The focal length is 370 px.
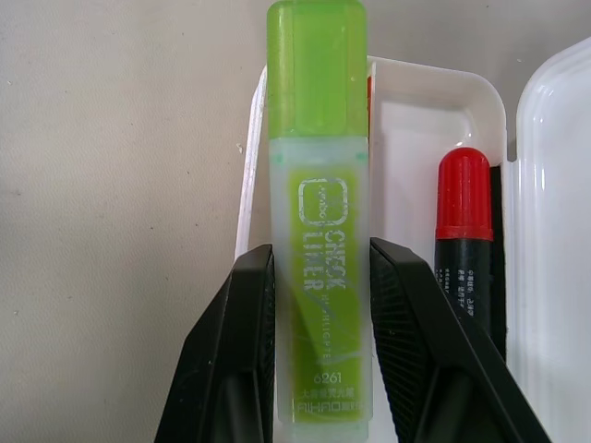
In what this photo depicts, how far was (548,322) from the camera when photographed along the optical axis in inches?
4.76

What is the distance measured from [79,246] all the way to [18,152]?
0.036 m

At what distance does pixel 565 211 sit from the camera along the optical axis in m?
0.127

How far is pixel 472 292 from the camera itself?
0.117m

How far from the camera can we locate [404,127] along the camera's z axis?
13.6 cm

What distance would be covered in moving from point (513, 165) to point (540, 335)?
0.060 metres

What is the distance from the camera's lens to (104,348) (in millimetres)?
107

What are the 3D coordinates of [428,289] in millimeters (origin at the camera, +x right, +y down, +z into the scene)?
(26, 13, 69)

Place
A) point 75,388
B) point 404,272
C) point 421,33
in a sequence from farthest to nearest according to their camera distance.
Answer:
point 421,33 → point 75,388 → point 404,272

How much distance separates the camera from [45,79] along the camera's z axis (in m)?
0.119

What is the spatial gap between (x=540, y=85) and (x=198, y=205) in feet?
0.431

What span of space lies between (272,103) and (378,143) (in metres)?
0.059

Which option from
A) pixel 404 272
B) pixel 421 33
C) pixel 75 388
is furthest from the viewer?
pixel 421 33

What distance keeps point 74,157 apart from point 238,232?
0.058 metres

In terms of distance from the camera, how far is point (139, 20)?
12.6 centimetres

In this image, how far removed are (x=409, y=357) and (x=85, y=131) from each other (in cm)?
11.6

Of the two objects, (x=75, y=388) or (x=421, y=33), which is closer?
(x=75, y=388)

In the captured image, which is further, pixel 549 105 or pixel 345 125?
pixel 549 105

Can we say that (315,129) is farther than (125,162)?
No

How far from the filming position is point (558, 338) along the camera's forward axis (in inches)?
4.68

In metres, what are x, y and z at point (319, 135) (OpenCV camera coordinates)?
(0.007, -0.020, 0.085)

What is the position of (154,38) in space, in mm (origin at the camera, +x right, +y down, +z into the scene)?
(-47, -64, 126)

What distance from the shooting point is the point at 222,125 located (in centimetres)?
12.3
